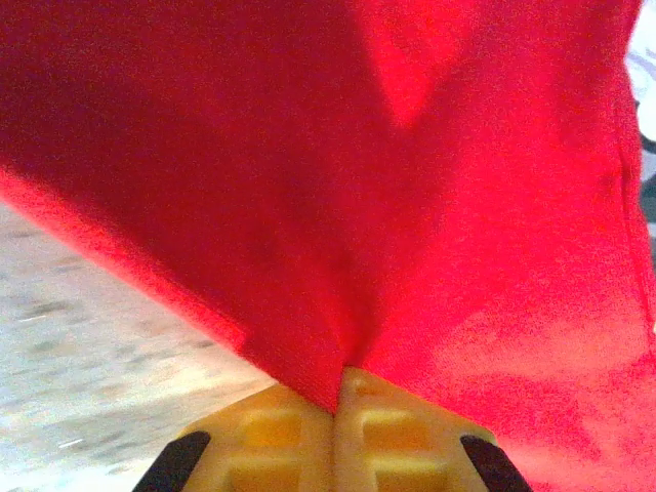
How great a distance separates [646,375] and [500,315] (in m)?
0.063

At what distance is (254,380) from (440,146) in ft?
0.203

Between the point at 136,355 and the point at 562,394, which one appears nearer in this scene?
the point at 136,355

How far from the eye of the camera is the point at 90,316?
66mm

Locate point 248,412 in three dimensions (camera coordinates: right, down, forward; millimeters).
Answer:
(-14, 29, 70)

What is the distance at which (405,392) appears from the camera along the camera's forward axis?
0.252 feet

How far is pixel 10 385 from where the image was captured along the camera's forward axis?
0.216ft

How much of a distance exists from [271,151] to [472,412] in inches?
3.50

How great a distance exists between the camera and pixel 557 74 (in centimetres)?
8.2

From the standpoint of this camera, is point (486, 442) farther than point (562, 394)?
No

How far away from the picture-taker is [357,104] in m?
0.068

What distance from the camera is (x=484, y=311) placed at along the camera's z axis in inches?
3.90

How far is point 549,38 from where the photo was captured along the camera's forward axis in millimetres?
78

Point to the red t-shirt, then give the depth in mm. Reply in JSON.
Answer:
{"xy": [410, 205], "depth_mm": 80}

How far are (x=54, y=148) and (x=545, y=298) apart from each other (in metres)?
0.111

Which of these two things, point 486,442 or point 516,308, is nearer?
point 486,442

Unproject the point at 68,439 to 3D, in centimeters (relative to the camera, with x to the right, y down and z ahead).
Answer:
(-4.9, 3.6, 7.4)

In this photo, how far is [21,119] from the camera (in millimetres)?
51
